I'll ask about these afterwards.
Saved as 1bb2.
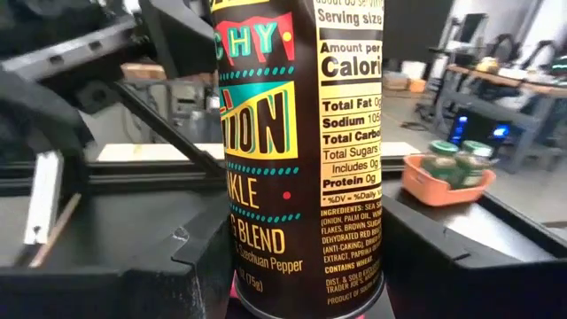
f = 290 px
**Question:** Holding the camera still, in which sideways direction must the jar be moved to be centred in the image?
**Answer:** Left

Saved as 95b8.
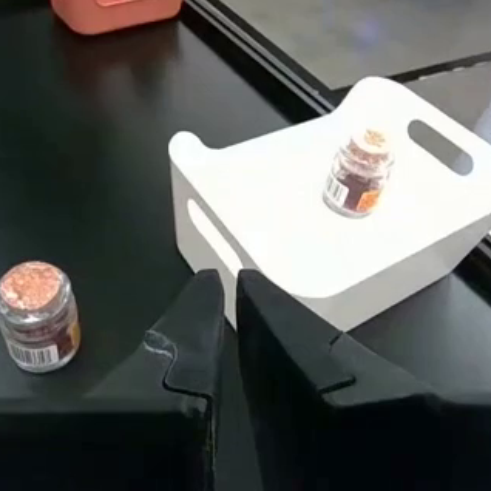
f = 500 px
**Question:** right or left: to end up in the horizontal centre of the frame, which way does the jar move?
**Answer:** Right

